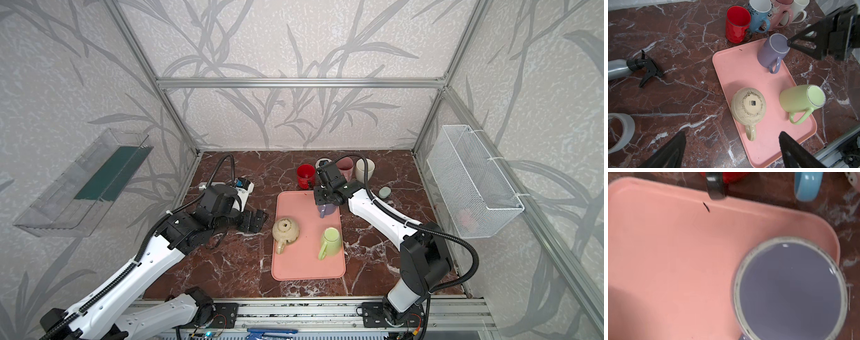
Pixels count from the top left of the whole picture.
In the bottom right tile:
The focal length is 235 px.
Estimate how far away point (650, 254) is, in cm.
26.5
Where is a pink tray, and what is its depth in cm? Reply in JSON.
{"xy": [660, 259], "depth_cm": 26.2}
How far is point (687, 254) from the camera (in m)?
0.259
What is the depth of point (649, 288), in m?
0.258
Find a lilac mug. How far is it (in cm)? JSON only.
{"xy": [791, 299], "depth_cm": 15.6}
